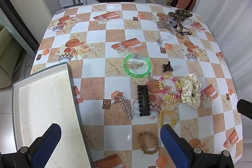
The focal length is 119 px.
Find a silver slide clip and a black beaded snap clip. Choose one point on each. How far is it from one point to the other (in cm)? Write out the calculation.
Silver slide clip: at (125, 105), depth ≈ 28.7 cm
Black beaded snap clip: at (143, 100), depth ≈ 28.8 cm
Gap in the image plane ≈ 4.8 cm
Depth gap = 28.8 − 28.7 = 0.1 cm
Total distance = √(gap in the image plane² + depth gap²) = √(4.8² + 0.1²) = 4.8 cm
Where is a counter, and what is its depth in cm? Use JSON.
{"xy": [120, 22], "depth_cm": 39.9}
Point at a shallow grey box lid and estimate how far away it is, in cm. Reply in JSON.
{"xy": [47, 113], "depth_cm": 29.1}
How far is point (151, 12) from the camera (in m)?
0.415
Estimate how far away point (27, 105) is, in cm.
30.1
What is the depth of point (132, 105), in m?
0.294
